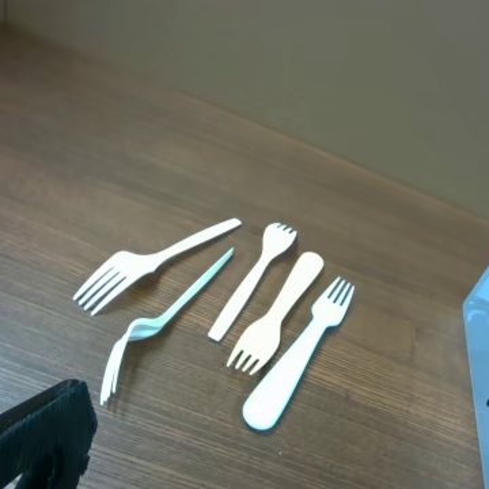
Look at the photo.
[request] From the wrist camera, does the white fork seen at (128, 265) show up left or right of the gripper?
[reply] left
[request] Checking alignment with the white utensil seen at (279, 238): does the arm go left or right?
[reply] left
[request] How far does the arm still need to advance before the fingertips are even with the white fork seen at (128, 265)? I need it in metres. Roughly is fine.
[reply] 0.21 m
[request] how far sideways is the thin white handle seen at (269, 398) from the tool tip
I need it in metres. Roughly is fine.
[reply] left by 0.02 m
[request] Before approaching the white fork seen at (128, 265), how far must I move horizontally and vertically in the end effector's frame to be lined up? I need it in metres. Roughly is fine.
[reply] left by 0.13 m, down by 0.08 m
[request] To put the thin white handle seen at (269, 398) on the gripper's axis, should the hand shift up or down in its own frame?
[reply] down
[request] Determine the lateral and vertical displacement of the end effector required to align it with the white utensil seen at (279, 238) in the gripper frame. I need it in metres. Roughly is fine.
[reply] left by 0.02 m, down by 0.10 m
